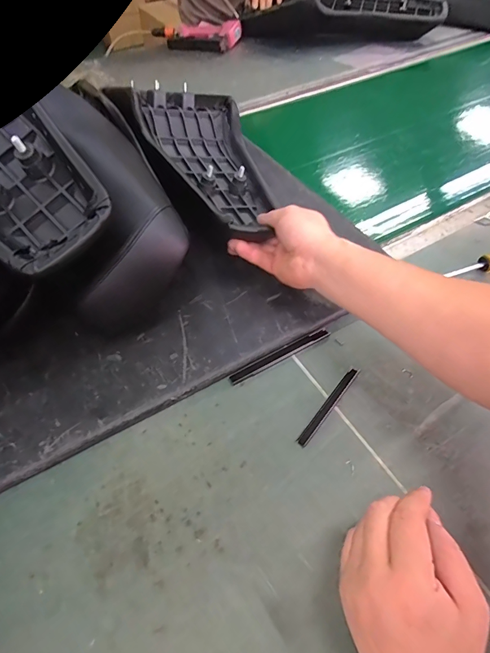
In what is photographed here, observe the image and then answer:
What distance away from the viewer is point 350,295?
15.74 inches

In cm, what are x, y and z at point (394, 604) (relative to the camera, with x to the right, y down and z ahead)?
(9.5, 17.7, 24.3)

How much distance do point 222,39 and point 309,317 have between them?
1.039 meters

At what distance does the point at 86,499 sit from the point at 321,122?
1.369 metres

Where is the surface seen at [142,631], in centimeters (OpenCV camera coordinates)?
(-8.3, 24.7, 31.0)

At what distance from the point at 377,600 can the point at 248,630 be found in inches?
4.69

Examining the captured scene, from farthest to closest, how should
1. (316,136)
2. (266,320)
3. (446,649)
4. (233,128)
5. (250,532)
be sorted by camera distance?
(316,136) → (233,128) → (266,320) → (250,532) → (446,649)

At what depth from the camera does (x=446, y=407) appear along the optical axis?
1.341ft

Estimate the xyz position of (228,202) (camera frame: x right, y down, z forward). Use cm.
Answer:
(-2.2, -17.4, 53.4)

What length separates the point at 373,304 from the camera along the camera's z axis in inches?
15.05

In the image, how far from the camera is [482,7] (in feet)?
3.741

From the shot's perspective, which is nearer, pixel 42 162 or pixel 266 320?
pixel 42 162

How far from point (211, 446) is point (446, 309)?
261 mm

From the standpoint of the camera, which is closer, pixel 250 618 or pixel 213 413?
pixel 250 618

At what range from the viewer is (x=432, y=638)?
229 mm

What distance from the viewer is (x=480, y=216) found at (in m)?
0.619

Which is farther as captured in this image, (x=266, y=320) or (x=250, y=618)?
(x=266, y=320)

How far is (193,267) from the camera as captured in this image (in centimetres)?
54.0

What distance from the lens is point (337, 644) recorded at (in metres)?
0.297

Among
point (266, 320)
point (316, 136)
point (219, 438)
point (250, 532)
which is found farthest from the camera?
point (316, 136)

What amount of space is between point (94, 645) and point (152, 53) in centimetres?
135.6

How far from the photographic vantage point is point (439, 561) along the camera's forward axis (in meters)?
0.265

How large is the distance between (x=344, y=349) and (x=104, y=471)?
30.0 cm
